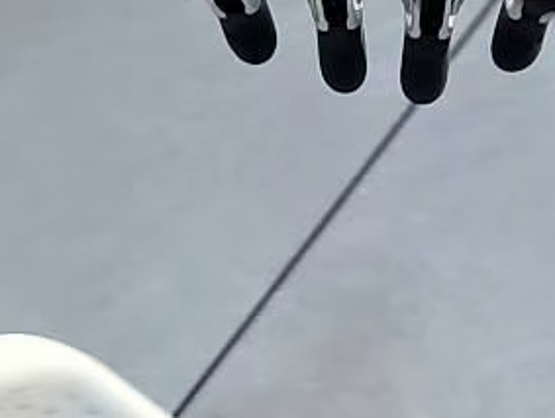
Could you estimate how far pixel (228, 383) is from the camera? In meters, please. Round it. Roughly 0.49 m
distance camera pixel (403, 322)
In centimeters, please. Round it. Roughly 45 cm
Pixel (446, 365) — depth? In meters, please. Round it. Roughly 0.43 m
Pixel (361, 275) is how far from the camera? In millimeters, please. Roughly 481 mm
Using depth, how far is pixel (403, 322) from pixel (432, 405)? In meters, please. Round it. Roughly 0.06 m
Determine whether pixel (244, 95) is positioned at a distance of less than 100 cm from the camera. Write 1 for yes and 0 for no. 1
